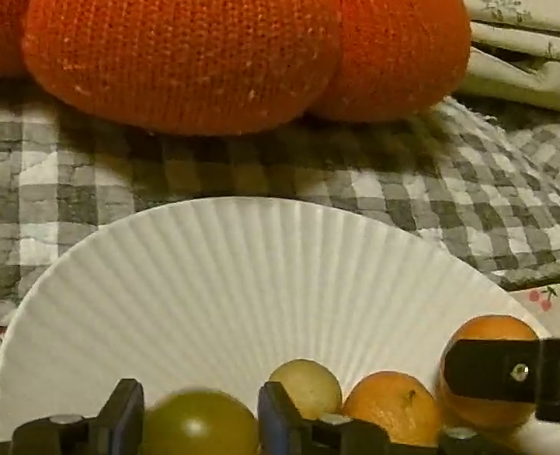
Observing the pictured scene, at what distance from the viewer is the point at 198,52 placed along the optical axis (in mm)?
200

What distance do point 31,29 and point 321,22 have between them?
11.3 cm

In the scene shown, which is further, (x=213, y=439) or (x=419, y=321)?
(x=419, y=321)

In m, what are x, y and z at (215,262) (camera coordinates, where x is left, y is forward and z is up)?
(0.024, 0.215, -0.013)

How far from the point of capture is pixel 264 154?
0.883 feet

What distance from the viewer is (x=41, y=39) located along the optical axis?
189mm

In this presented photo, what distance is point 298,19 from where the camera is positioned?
0.710 ft

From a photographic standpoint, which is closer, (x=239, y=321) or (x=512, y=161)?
(x=239, y=321)

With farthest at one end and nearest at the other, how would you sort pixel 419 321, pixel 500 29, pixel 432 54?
1. pixel 500 29
2. pixel 432 54
3. pixel 419 321

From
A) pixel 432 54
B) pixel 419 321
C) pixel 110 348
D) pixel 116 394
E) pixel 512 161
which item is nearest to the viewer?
pixel 116 394

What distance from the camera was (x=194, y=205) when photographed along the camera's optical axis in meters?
0.224

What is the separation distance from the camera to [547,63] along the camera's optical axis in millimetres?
451

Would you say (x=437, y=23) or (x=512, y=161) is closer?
(x=437, y=23)

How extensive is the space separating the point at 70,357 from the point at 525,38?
1.461 feet

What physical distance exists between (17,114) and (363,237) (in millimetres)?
158

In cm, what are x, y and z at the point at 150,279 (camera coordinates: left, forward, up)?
(4.5, 19.6, -1.8)

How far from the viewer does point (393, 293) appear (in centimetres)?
23.6

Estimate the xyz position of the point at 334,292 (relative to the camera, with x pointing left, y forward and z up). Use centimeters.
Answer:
(-2.2, 23.1, -2.6)

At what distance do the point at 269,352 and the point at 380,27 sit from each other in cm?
14.5

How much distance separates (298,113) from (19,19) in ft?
0.393

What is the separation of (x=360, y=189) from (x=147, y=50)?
0.126m

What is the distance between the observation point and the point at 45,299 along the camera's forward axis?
16.2 centimetres

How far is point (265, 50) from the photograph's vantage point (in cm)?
21.1
